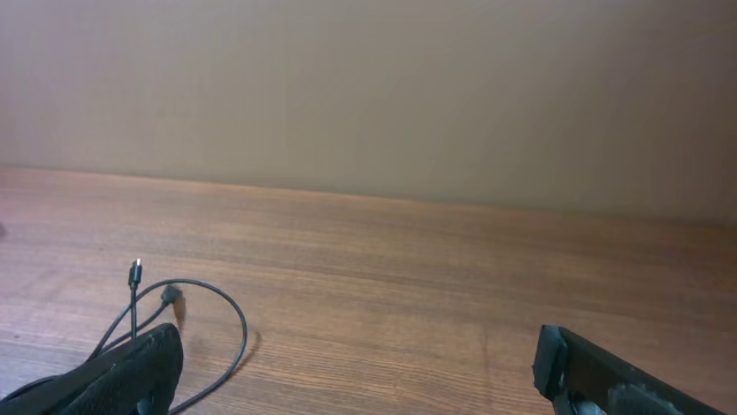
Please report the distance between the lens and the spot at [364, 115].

Somewhere near 589 mm.

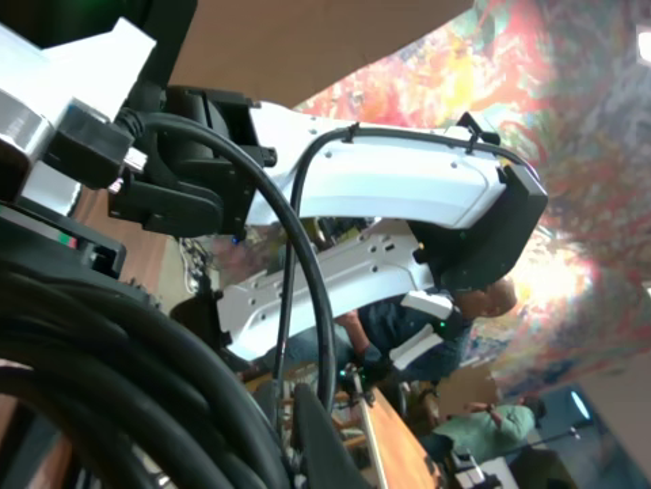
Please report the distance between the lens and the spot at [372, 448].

Somewhere near 1447 mm.

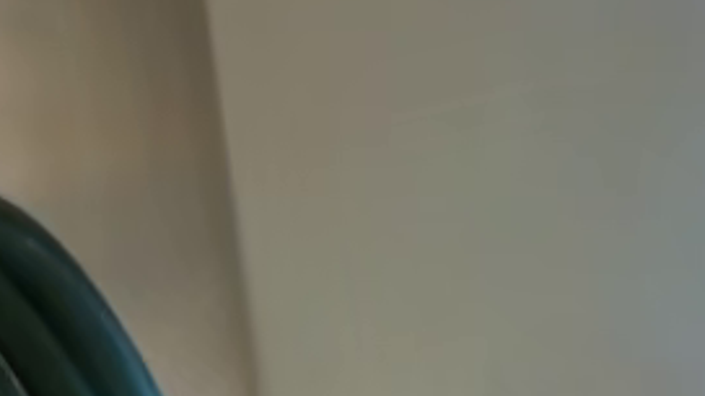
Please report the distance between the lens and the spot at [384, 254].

Somewhere near 930 mm.

